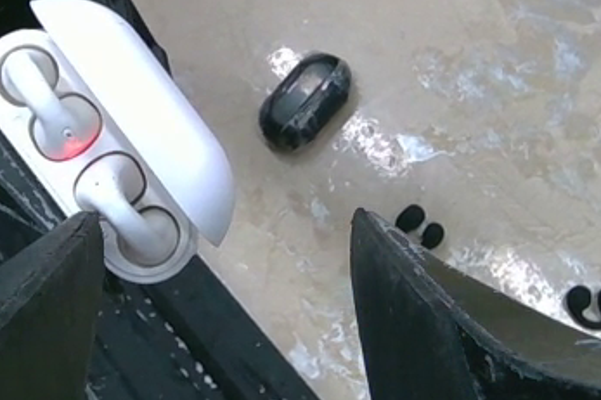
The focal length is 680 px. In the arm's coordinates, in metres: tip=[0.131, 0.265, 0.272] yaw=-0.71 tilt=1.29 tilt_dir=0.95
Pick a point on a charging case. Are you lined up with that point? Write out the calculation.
Charging case: pixel (116, 153)
Going straight down, the gripper lands at: (223, 225)
Error right in the image: about -0.023 m
Error up in the image: about 0.016 m
Image right, in the arm's axes = (cos(yaw), sin(yaw)) = (cos(-0.71), sin(-0.71)) = (0.758, -0.652)
Image up, in the arm's axes = (-sin(yaw), cos(yaw)) = (0.652, 0.758)
Move = error right * image right + error up * image up = -0.023 * (0.758, -0.652) + 0.016 * (0.652, 0.758) = (-0.007, 0.027) m
Target = tip + move = (0.131, 0.265) + (-0.007, 0.027) = (0.124, 0.292) m
Length of the move = sqrt((-0.007)^2 + 0.027^2) = 0.028 m
Lined up (within 0.02 m)? 0.028 >= 0.02, so no
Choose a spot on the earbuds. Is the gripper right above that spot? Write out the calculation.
Earbuds: pixel (413, 220)
Going straight down, the gripper lands at: (223, 225)
Error right in the image: about 0.032 m
Error up in the image: about 0.068 m
Image right, in the arm's axes = (cos(yaw), sin(yaw)) = (cos(-0.71), sin(-0.71)) = (0.758, -0.652)
Image up, in the arm's axes = (-sin(yaw), cos(yaw)) = (0.652, 0.758)
Move = error right * image right + error up * image up = 0.032 * (0.758, -0.652) + 0.068 * (0.652, 0.758) = (0.069, 0.031) m
Target = tip + move = (0.131, 0.265) + (0.069, 0.031) = (0.200, 0.296) m
Length of the move = sqrt(0.069^2 + 0.031^2) = 0.076 m
Lined up (within 0.02 m)? 0.076 >= 0.02, so no
